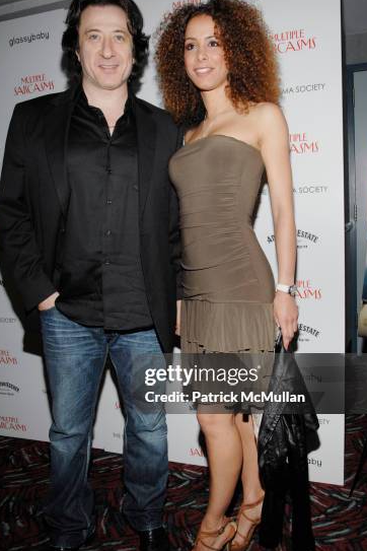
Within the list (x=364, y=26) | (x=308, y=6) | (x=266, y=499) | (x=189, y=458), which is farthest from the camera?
(x=364, y=26)

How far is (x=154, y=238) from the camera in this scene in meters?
1.92

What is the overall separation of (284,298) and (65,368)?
867 millimetres

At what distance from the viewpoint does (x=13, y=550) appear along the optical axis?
209 cm

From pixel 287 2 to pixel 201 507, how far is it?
2452 mm

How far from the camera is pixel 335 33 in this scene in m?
2.38

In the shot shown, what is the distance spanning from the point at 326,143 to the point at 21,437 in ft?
8.37

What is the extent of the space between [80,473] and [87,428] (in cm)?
18

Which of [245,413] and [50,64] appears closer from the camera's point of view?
[245,413]

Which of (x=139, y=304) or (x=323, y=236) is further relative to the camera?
(x=323, y=236)

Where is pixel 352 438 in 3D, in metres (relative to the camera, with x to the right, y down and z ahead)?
(1.06, 1.02, 3.17)

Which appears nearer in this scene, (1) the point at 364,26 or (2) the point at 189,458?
(2) the point at 189,458

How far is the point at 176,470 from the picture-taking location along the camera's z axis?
9.21ft

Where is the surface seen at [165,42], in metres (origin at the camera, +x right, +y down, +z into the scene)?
(-0.07, -0.98, 2.14)

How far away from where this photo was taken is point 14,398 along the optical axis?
3.26 metres

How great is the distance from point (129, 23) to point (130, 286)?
100 cm

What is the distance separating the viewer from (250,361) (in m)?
1.88

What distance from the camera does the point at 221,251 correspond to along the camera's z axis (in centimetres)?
183

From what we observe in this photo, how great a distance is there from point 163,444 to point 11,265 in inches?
36.9

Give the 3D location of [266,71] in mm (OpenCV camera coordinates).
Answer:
(318, -783, 1958)

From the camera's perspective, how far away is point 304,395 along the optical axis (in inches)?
74.1

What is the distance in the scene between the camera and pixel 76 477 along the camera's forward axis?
6.54 ft

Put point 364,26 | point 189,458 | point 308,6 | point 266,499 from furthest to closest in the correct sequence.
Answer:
1. point 364,26
2. point 189,458
3. point 308,6
4. point 266,499
